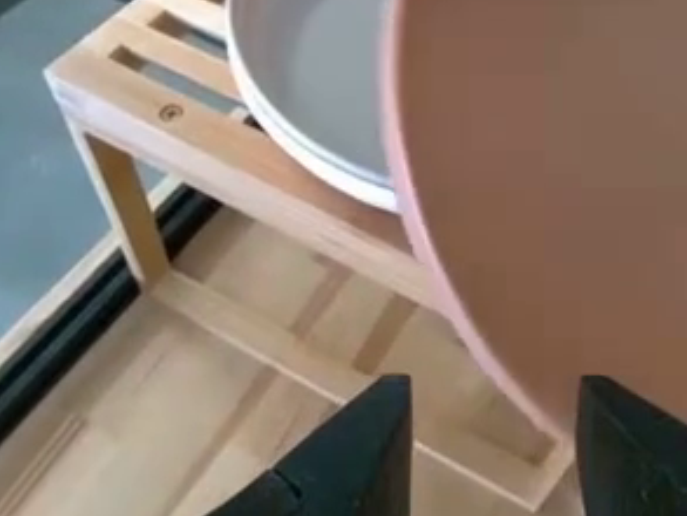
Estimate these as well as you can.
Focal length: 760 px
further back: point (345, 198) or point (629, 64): point (345, 198)
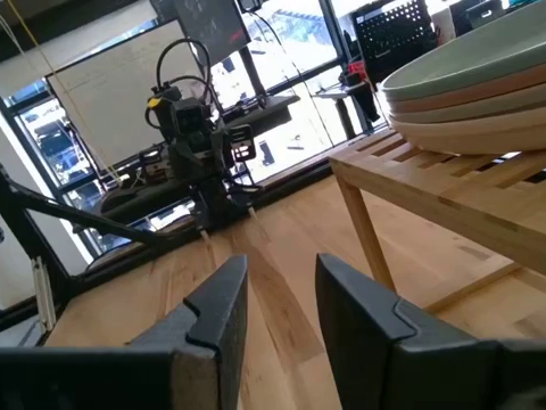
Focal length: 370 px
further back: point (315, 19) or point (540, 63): point (315, 19)
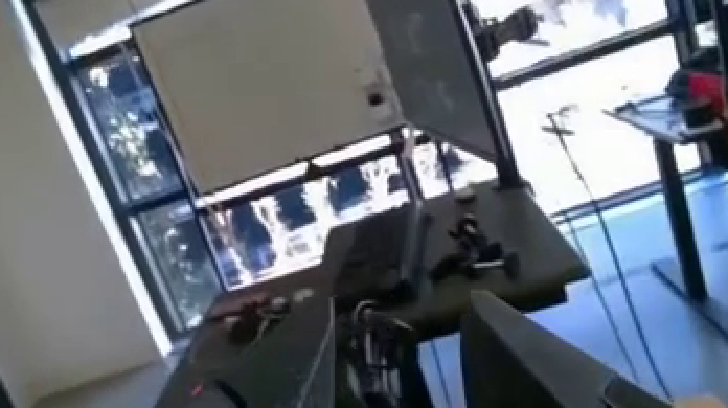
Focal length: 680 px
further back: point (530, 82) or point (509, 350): point (530, 82)
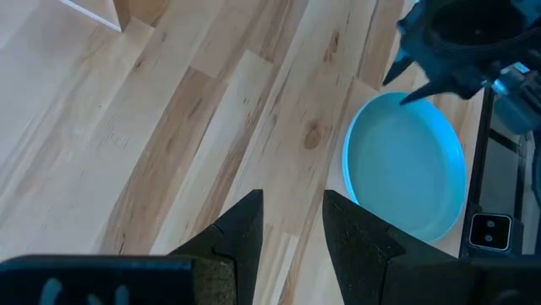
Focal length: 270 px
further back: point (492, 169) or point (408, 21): point (492, 169)
